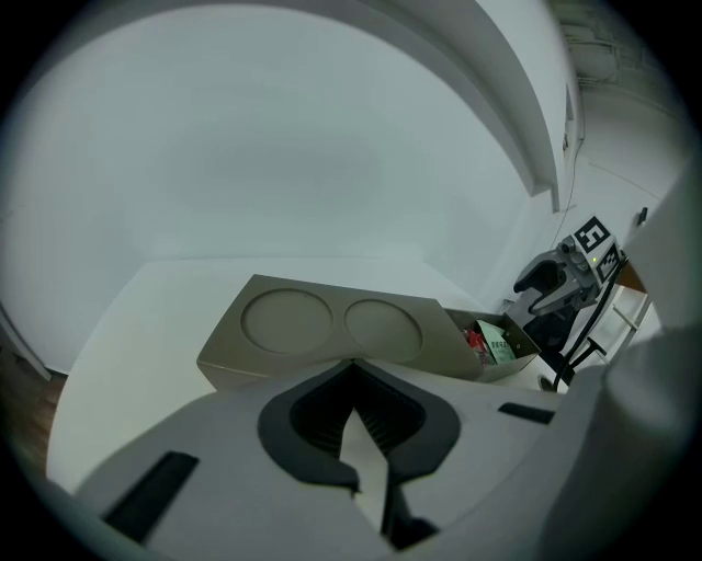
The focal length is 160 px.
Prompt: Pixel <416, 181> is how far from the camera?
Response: 40.7 centimetres

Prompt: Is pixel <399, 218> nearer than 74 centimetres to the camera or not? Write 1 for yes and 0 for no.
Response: 1

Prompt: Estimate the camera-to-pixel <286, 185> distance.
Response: 30.0 centimetres

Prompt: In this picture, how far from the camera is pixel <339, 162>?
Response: 31.4 centimetres

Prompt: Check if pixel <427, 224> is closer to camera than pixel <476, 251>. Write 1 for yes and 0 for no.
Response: 1

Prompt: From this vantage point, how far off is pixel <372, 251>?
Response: 47.8 centimetres

